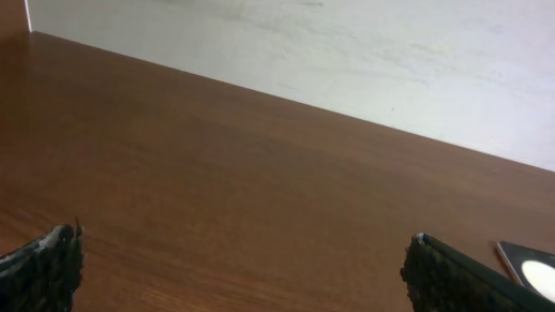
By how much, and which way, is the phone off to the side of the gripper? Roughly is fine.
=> right 31 cm
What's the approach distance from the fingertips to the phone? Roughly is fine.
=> 19 cm
